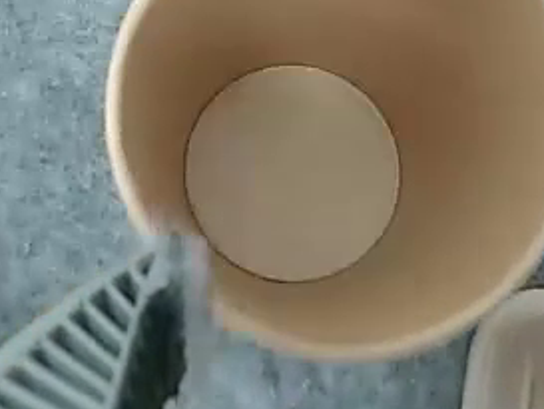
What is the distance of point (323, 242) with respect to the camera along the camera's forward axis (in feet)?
0.732

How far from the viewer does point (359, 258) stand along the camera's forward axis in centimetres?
22.3

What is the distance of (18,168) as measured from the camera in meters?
0.225

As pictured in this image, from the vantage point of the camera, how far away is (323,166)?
222 millimetres

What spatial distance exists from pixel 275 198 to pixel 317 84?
3.0 cm

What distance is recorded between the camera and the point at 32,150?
225 millimetres

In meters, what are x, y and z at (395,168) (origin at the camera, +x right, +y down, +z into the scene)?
(0.030, -0.009, 0.223)

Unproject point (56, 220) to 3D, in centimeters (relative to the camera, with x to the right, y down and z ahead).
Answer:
(-5.4, 0.4, 22.6)

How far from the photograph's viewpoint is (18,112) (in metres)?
0.225

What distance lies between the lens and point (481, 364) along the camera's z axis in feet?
0.694

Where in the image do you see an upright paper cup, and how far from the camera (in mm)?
[347, 110], 221 mm

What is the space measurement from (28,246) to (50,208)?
11mm

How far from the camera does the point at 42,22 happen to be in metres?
0.226
